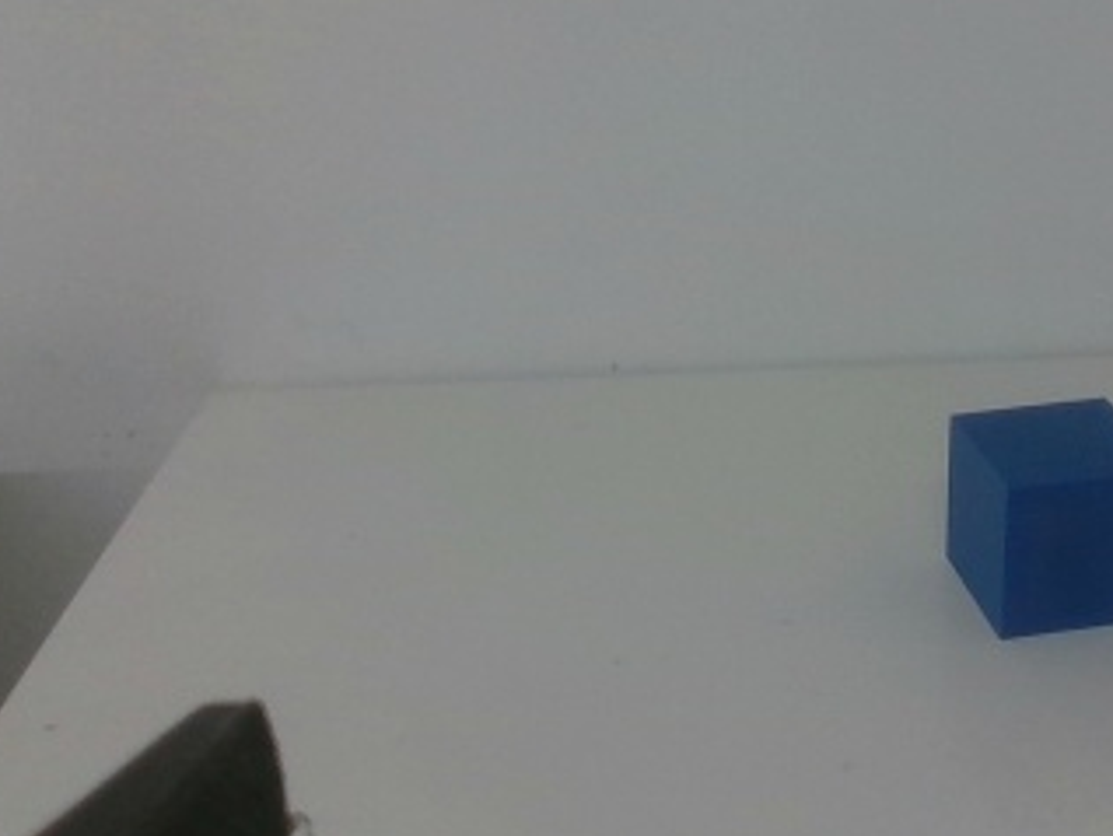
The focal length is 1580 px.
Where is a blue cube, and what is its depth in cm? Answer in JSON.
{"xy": [1055, 515], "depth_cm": 44.9}
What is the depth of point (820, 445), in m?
0.59
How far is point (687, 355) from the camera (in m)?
0.65
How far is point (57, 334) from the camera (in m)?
0.64
